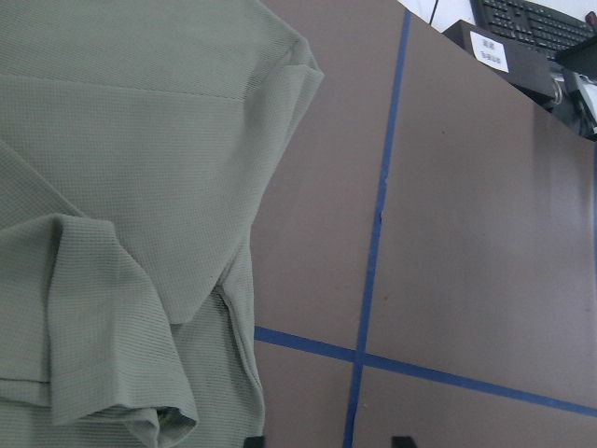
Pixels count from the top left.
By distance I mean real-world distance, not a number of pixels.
The Euclidean distance from the spot at (x=428, y=395) to the spot at (x=226, y=160) measures 28.0 cm.
Between the spot at (x=548, y=93) and the spot at (x=448, y=138), the distance is 32.6 cm.
Between the spot at (x=548, y=93) and the spot at (x=277, y=164), the greater distance from the camera belongs to the spot at (x=548, y=93).
The camera's distance to the spot at (x=226, y=160) comes out to 34.0 cm.
Depth-wise, of the spot at (x=428, y=395) and the spot at (x=550, y=380), the nearer is the spot at (x=428, y=395).
A straight line from the spot at (x=277, y=164) to the spot at (x=550, y=380) would be 41.3 cm long.
The camera is separated from the spot at (x=230, y=284) by 30.6 cm.
